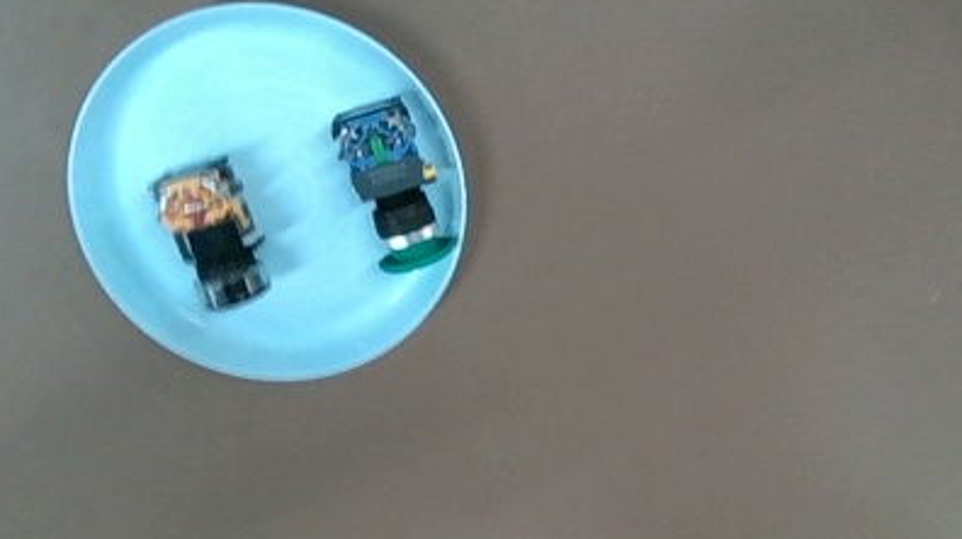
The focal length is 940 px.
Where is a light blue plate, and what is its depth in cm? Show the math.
Pixel: (246, 83)
Endpoints: (69, 191), (465, 191)
Span in pixels = 465 - 69 = 396 px
True span ≈ 18.5 cm
Depth = focal length * true span / span in pixels = 940 * 18.5 / 396 = 43.9 cm
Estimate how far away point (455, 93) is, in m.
0.454
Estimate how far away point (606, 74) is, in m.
0.457
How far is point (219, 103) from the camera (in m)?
0.441
